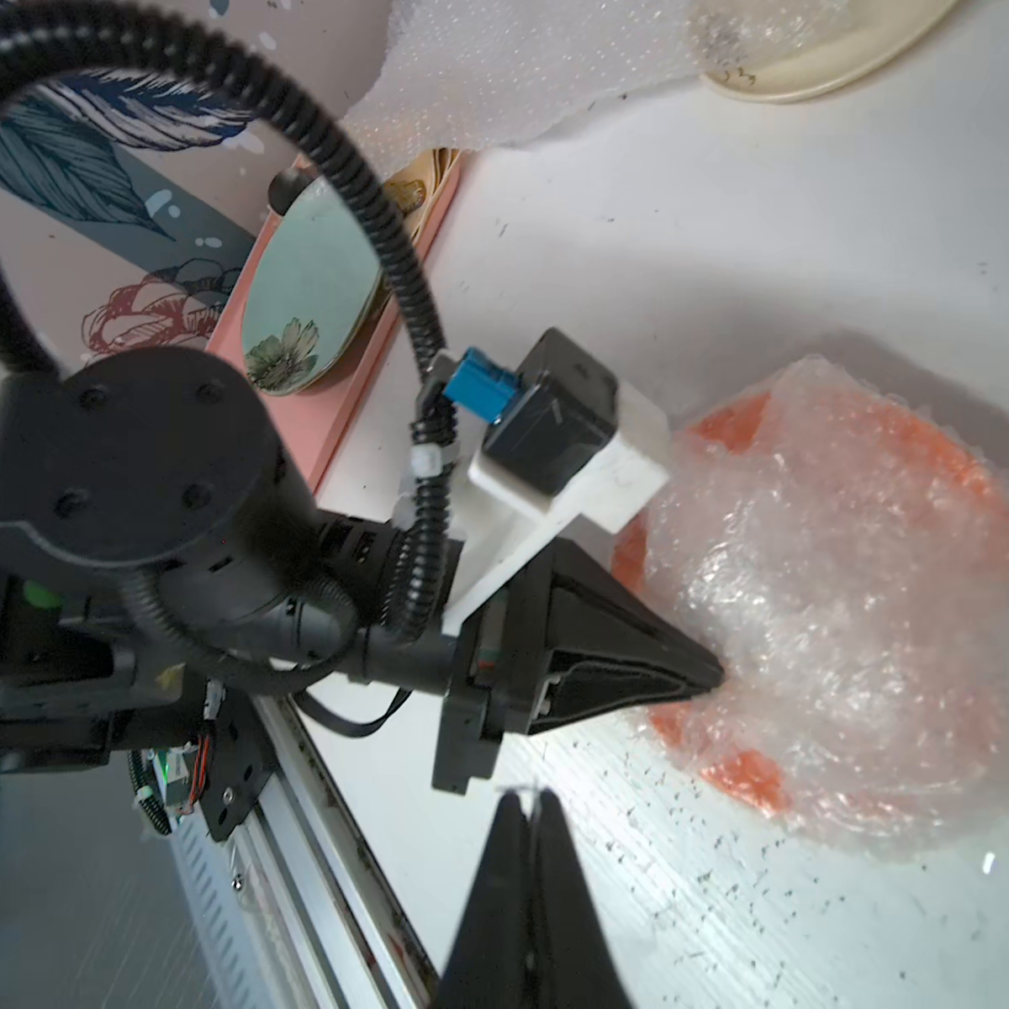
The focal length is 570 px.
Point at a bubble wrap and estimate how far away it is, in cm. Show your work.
Location: (921, 639)
Endpoints: (721, 788), (995, 472)
Size in pixels = √((995 − 721)² + (788 − 472)²) = 418 px
Physical size ≈ 13.8 cm
Distance from the camera = focal length × physical size ÷ size in pixels = 570 × 13.8 ÷ 418 = 18.8 cm
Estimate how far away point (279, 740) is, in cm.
38.7
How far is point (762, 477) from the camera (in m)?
0.214
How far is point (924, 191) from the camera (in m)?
0.249
